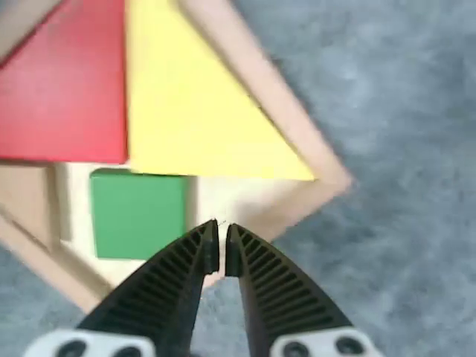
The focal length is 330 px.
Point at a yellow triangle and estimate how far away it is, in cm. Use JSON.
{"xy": [197, 124], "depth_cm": 11.9}
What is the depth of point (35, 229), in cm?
12.9
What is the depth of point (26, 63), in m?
0.109
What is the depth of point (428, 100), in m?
0.131
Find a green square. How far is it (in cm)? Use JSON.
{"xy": [137, 208], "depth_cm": 12.7}
